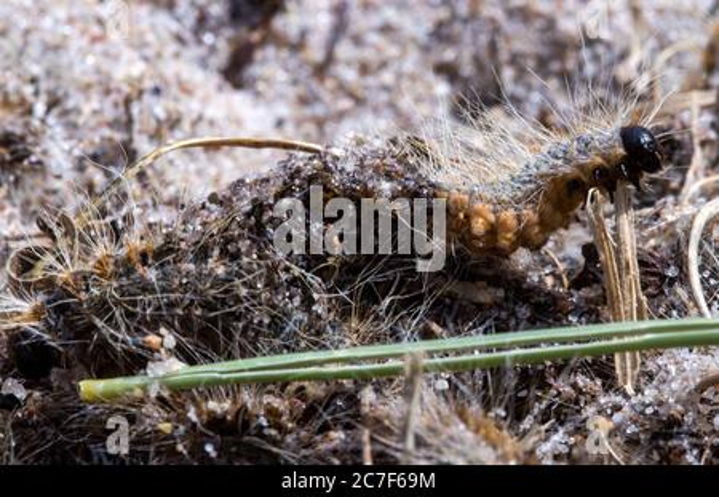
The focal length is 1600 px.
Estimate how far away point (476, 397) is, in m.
0.11
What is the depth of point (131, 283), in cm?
11.9
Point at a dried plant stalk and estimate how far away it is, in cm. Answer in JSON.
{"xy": [620, 274], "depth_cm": 12.2}
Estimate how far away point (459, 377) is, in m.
0.12
